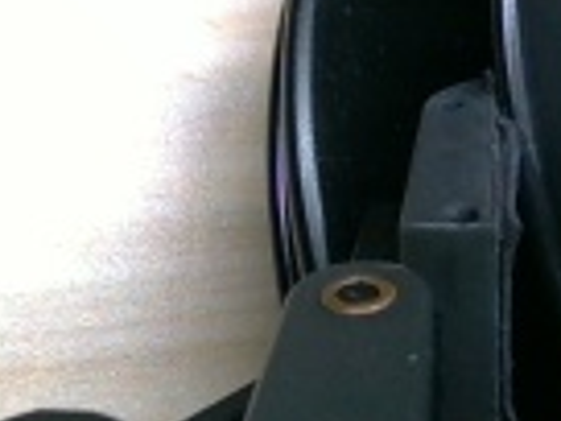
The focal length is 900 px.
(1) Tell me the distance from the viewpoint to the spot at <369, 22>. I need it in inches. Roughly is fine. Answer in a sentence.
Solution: The spot at <369, 22> lies at roughly 4 inches from the camera.
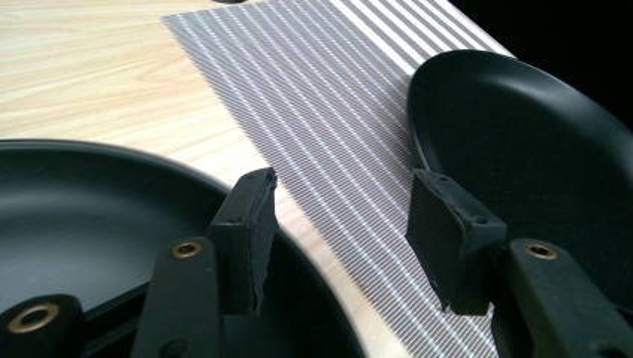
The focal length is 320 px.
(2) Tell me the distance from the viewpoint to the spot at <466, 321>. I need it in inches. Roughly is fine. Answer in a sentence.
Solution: The spot at <466, 321> lies at roughly 6 inches from the camera.
